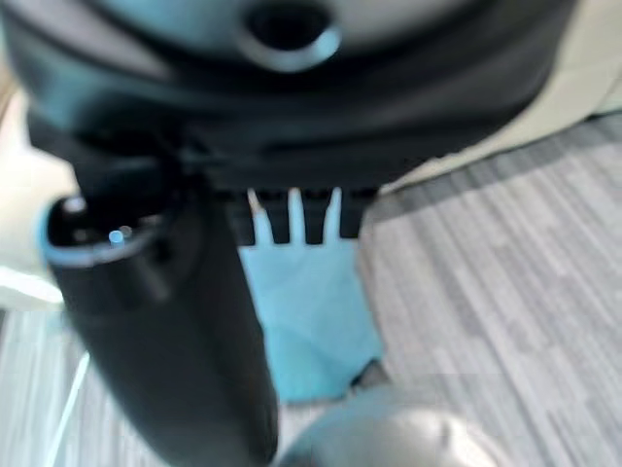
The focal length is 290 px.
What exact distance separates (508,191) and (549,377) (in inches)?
15.18

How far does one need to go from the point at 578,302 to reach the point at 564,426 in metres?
0.22

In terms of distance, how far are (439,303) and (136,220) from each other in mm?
649

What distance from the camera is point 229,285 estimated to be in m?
0.07

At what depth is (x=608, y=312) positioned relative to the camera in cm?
51.3

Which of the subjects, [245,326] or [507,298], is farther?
[507,298]

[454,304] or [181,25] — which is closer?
[181,25]

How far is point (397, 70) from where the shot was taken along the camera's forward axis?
0.05 meters

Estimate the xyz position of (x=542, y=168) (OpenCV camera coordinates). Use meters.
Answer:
(0.526, -0.168, 0.657)

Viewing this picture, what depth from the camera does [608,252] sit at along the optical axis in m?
0.55

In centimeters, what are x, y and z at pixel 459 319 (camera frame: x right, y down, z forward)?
(30.3, 15.3, 59.0)

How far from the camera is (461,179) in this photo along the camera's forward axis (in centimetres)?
70.8

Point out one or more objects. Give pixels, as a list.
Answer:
- blue cushion (311, 310)

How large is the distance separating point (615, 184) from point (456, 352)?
482mm

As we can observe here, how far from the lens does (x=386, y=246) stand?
70.4 centimetres

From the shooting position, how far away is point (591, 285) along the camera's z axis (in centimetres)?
54.0

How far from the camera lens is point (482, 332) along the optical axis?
0.57m

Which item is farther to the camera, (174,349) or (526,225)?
(526,225)
